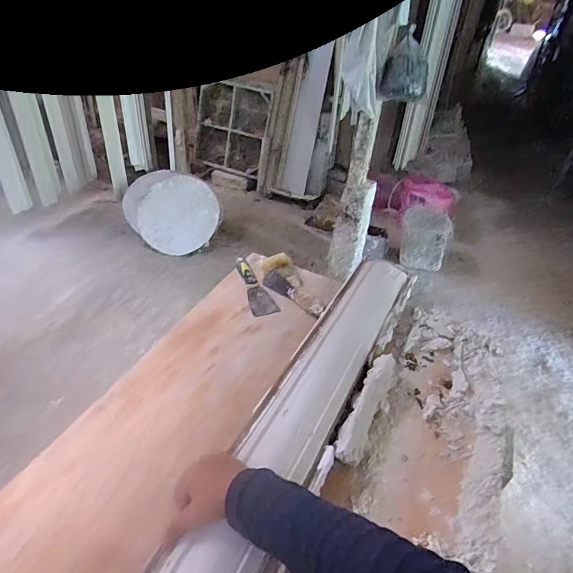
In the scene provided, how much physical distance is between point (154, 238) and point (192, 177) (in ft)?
1.458

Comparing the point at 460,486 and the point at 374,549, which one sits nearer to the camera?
the point at 374,549

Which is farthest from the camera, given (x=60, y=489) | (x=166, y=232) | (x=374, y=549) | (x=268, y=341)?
(x=166, y=232)

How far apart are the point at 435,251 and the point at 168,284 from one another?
1574mm

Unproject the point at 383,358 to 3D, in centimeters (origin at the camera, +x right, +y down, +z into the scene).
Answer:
(16.6, 12.4, 70.4)

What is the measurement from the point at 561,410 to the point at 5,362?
7.795 ft

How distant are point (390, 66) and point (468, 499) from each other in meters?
1.595

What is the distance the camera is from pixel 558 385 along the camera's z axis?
6.264 feet

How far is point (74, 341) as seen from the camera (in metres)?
1.845

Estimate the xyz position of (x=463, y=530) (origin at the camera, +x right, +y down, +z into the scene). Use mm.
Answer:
(232, 319, 540)

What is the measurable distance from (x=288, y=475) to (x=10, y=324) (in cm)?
188.6

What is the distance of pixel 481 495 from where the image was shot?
57.6 centimetres

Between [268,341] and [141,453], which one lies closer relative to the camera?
[141,453]

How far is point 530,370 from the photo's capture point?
6.471 ft

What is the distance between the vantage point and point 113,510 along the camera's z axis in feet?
1.756

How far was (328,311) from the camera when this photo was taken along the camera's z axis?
0.807 meters

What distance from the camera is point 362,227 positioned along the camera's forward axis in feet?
7.020

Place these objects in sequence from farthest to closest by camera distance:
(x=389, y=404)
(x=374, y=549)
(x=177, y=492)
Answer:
1. (x=389, y=404)
2. (x=177, y=492)
3. (x=374, y=549)

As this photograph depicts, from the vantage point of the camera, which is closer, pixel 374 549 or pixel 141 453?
pixel 374 549

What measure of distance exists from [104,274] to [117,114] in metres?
0.978

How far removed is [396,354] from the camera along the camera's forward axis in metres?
0.793

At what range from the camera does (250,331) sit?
81.2cm

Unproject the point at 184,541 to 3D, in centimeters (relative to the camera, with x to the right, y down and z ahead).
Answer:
(-11.5, 28.6, 46.4)
